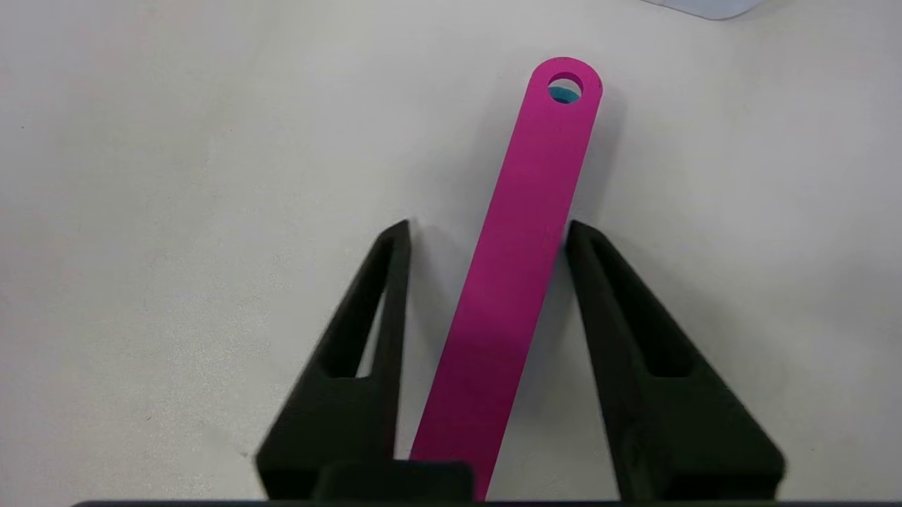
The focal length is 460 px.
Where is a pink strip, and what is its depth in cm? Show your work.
Location: (509, 277)
Endpoints: (471, 263), (547, 285)
Size in pixels = √((547 - 471)² + (285 - 263)²) = 79 px
Actual size ≈ 1.9 cm
Depth = focal length × actual size / size in pixels = 460 × 1.9 / 79 = 11.1 cm
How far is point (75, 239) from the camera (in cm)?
12.7
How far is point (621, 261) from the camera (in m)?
0.117
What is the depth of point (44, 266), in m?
0.126
